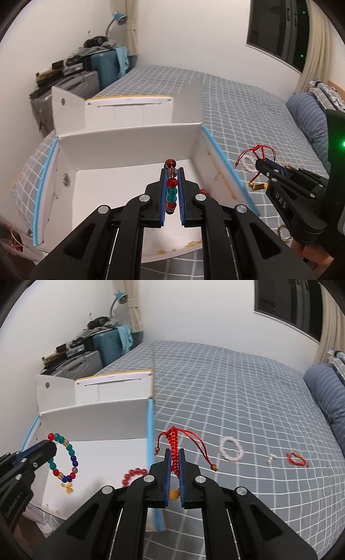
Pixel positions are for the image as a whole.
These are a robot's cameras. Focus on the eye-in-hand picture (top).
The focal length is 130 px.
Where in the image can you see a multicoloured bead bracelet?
[172, 183]

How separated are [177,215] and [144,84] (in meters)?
0.812

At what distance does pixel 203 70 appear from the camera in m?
1.033

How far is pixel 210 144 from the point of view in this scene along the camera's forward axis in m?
0.266

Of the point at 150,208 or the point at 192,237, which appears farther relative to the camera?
the point at 192,237

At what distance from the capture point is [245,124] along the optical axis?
578 mm

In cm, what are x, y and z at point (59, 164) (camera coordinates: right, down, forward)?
(-23.4, 4.9, 19.9)

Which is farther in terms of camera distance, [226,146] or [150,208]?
[226,146]

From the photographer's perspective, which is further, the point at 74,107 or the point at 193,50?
the point at 193,50

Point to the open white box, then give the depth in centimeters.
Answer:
[129, 142], 27.3 centimeters

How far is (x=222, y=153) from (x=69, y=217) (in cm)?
34.6

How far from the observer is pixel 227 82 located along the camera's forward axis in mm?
978

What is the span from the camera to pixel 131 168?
319 millimetres

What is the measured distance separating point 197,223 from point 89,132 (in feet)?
0.822

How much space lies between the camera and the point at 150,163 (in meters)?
0.338

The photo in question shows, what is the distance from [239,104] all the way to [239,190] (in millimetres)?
742

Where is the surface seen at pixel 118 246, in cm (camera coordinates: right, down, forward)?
(-2.2, 4.3, 3.9)

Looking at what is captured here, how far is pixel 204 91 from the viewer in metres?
0.837

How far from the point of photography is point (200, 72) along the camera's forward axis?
3.435 ft
